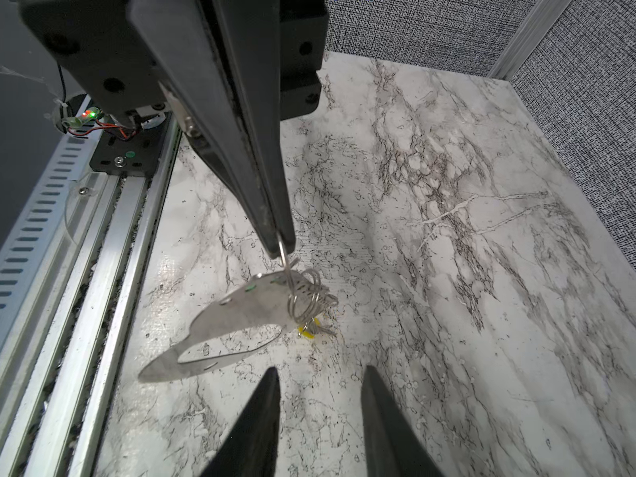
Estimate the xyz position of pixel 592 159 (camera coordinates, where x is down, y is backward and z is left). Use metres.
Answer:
(-0.145, -0.506, -0.536)

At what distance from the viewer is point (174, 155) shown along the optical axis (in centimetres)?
37.3

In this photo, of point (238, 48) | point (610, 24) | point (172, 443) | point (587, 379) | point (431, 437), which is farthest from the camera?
point (610, 24)

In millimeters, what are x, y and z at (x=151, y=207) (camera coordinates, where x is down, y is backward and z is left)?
(-35, -325, 200)

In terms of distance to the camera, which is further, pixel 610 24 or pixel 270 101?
pixel 610 24

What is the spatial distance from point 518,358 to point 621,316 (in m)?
0.201

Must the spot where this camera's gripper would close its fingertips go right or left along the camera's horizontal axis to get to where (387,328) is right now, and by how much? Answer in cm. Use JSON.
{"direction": "right", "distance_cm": 7.9}

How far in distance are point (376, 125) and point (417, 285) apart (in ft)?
0.920

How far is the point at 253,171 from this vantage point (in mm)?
88

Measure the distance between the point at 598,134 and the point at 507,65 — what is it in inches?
11.66

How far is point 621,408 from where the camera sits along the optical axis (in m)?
0.313

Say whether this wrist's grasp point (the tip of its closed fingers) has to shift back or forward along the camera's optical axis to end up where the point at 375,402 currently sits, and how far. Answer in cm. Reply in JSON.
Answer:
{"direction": "back", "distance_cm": 2.2}

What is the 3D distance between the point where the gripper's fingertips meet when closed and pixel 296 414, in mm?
193

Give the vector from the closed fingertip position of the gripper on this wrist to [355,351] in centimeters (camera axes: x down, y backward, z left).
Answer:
(6.6, -19.4, -3.9)

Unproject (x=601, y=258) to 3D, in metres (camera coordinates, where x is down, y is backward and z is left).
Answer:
(0.030, -0.418, -0.451)

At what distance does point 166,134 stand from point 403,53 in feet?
1.909

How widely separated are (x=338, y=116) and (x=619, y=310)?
50.3 cm

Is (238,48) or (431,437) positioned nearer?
(238,48)

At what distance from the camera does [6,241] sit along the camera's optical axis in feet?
0.922

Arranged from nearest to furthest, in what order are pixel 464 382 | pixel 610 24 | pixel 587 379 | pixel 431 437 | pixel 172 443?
pixel 172 443
pixel 431 437
pixel 464 382
pixel 587 379
pixel 610 24

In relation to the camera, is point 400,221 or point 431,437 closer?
point 431,437

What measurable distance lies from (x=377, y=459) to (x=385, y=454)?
17mm

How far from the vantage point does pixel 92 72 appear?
0.307 feet

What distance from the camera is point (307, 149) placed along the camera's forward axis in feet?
1.366

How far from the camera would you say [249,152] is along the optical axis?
8.8cm

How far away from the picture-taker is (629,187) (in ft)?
1.501

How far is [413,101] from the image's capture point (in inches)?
20.80
